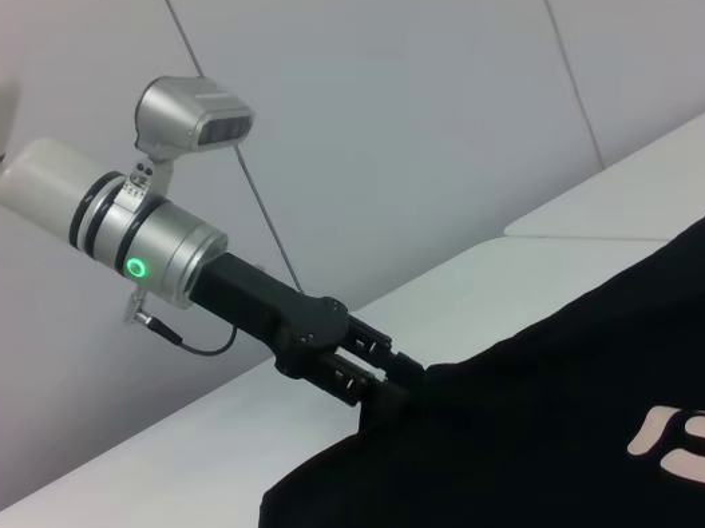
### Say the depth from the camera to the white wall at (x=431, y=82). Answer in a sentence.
Judging by eye, the white wall at (x=431, y=82) is 35.5in from the camera.

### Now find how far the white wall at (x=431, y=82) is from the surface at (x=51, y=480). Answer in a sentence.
The distance of the surface at (x=51, y=480) from the white wall at (x=431, y=82) is about 22.6in.

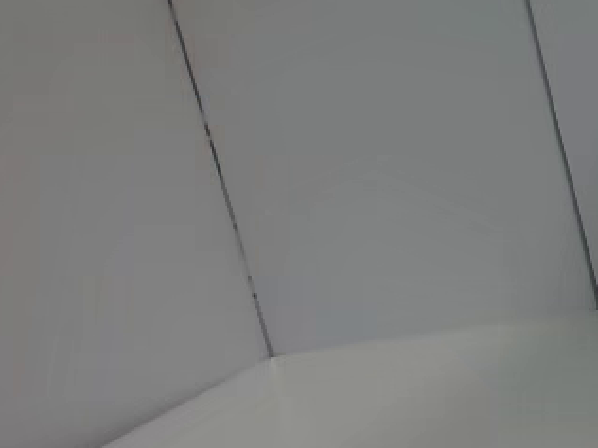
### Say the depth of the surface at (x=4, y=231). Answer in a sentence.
Judging by eye, the surface at (x=4, y=231) is 42.0in from the camera.

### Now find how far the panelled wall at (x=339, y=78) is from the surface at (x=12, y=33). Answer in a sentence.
The distance of the surface at (x=12, y=33) from the panelled wall at (x=339, y=78) is about 12.5in.

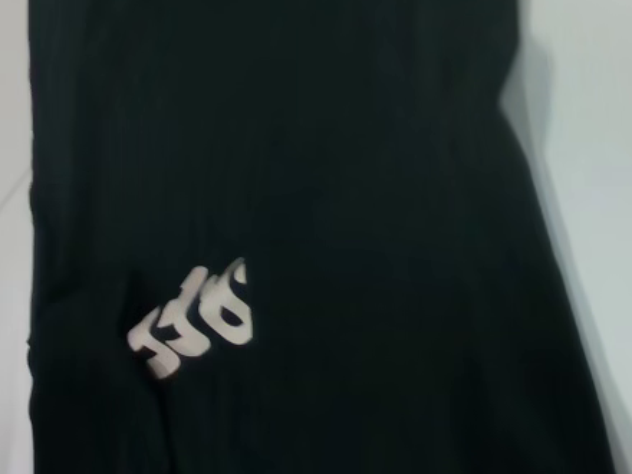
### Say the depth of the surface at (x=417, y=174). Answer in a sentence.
Judging by eye, the surface at (x=417, y=174) is 12.5in from the camera.

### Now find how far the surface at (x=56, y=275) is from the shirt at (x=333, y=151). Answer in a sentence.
The distance of the shirt at (x=333, y=151) from the surface at (x=56, y=275) is about 12.0in.

